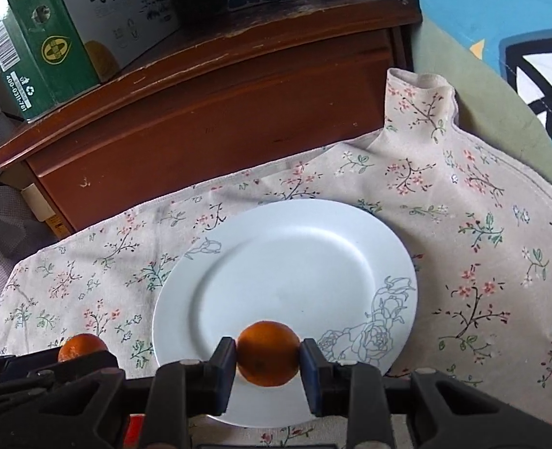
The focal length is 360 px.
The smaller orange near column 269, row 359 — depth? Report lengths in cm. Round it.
13 cm.
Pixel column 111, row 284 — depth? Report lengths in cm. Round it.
34 cm.
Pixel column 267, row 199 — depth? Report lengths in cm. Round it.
37 cm.
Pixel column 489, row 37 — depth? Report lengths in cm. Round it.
19 cm.
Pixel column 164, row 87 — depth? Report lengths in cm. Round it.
32 cm.
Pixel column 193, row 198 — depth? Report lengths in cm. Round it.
40 cm.
